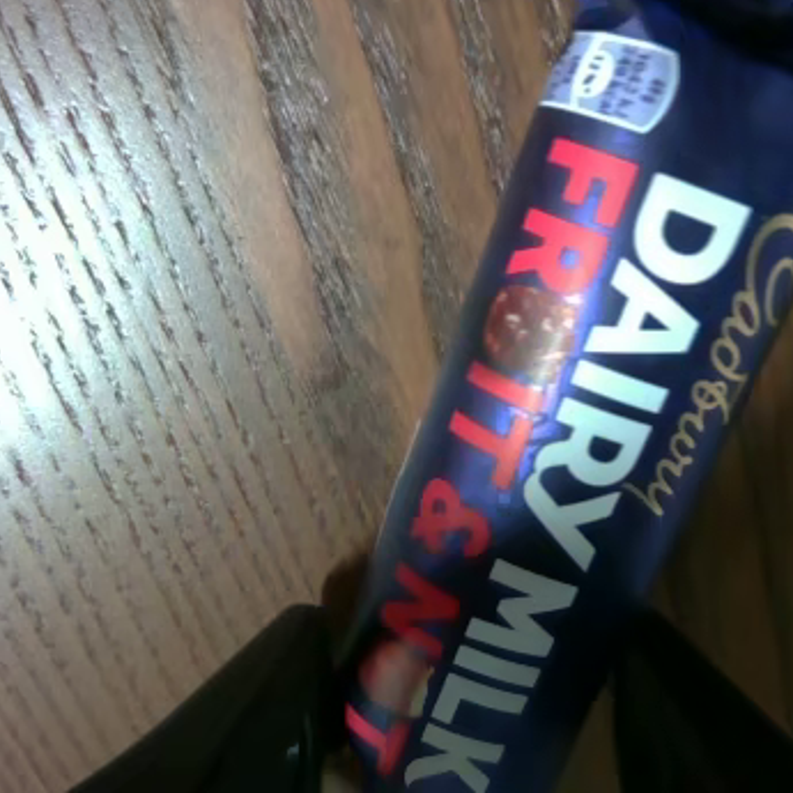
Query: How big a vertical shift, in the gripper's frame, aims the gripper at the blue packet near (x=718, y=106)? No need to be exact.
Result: 65 millimeters up
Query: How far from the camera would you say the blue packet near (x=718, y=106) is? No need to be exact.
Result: 70 millimeters
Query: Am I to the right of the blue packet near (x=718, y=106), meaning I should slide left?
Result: nope
